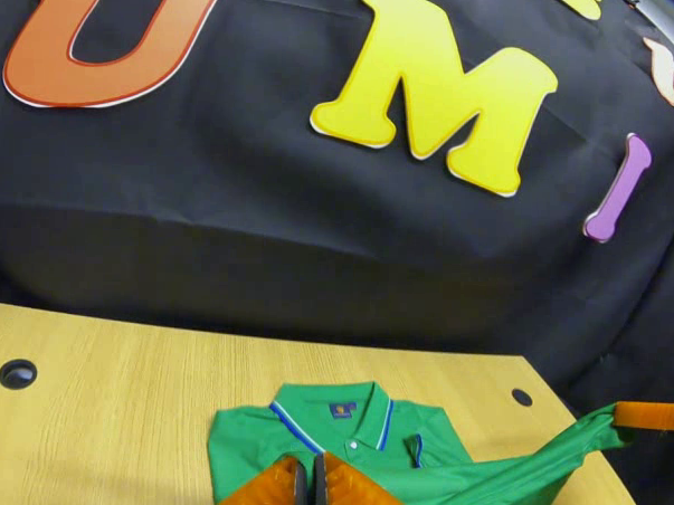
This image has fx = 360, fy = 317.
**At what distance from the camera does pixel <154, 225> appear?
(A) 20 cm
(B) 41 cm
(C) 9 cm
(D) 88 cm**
(B)

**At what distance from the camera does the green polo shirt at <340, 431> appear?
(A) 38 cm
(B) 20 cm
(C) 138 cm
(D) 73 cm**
(A)

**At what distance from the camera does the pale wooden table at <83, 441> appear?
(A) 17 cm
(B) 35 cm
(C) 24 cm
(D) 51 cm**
(C)

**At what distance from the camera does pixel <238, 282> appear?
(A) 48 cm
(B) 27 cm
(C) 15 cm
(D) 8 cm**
(A)

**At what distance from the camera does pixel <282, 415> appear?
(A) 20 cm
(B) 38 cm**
(B)

